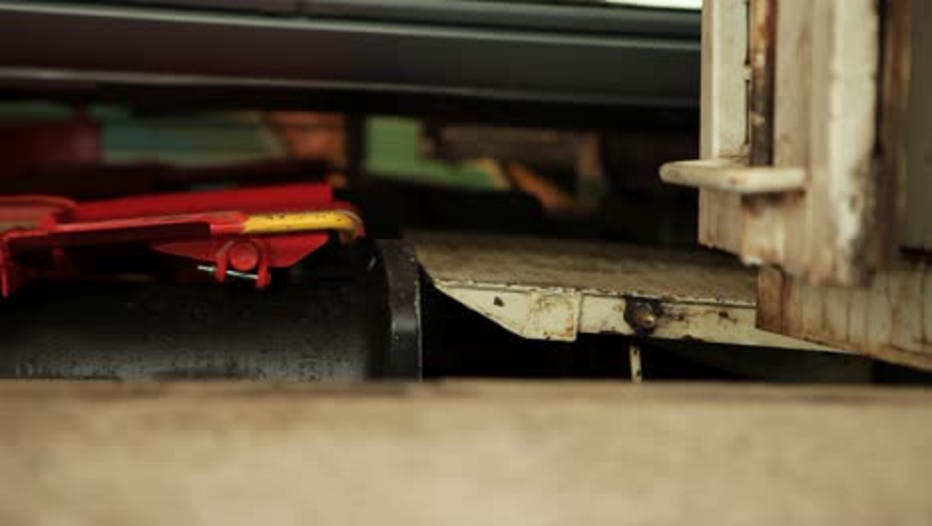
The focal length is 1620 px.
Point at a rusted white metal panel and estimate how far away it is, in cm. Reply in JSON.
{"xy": [598, 289], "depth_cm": 271.6}
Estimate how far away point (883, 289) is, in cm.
250.3
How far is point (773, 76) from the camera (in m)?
2.42
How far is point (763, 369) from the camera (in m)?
2.95
